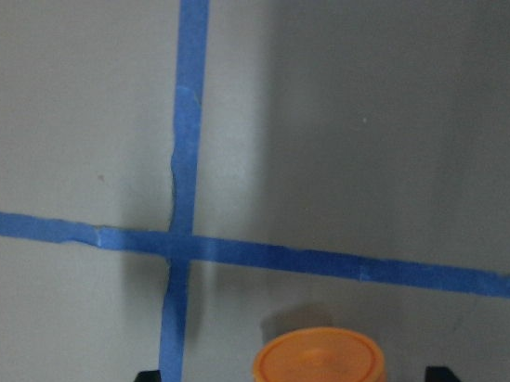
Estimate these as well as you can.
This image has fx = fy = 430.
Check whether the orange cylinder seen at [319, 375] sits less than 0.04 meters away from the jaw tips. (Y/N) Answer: Y
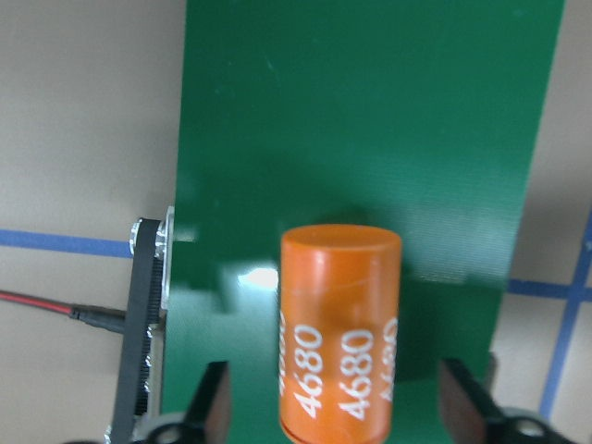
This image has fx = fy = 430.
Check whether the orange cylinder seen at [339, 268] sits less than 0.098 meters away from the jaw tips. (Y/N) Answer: Y
